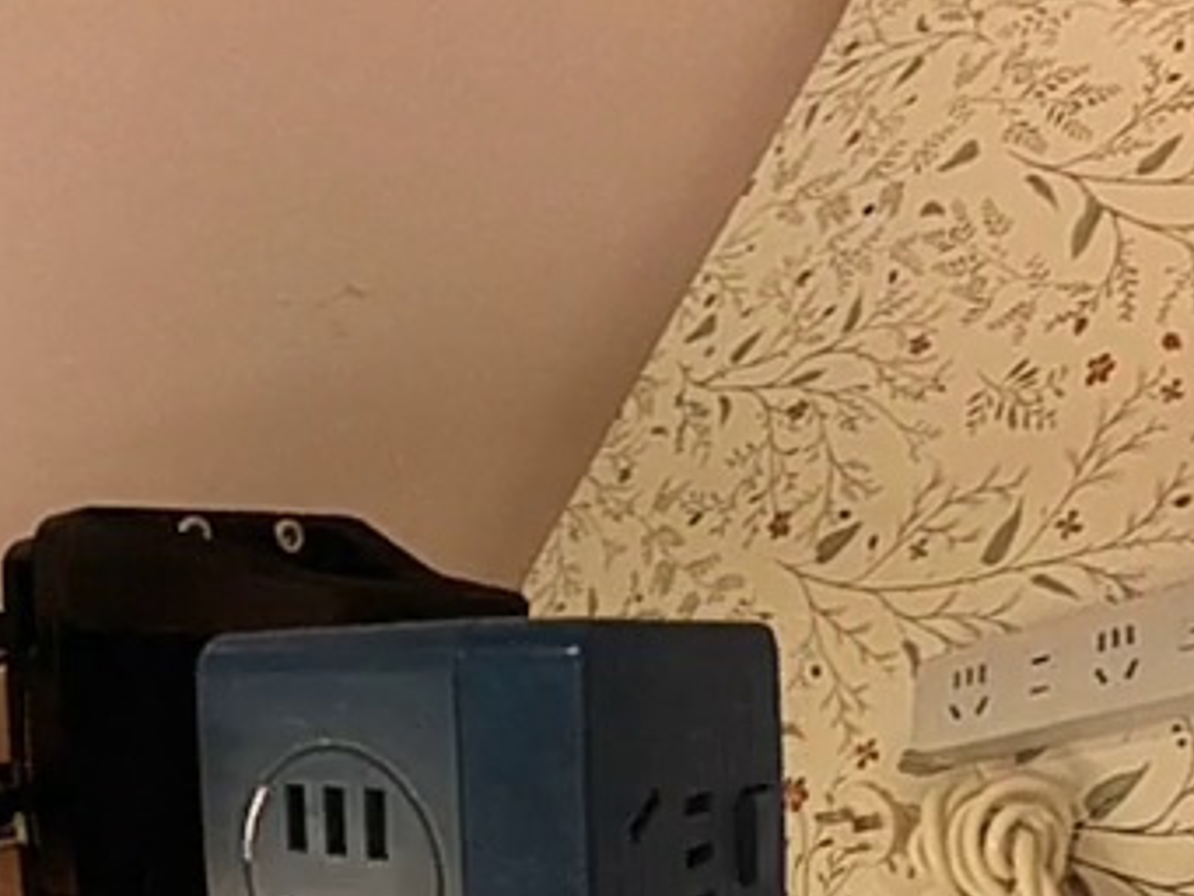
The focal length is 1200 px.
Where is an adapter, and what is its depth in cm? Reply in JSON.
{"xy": [495, 841], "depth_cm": 12.5}
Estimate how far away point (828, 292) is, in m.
0.715
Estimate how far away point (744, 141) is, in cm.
89.2
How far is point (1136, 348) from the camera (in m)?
0.504
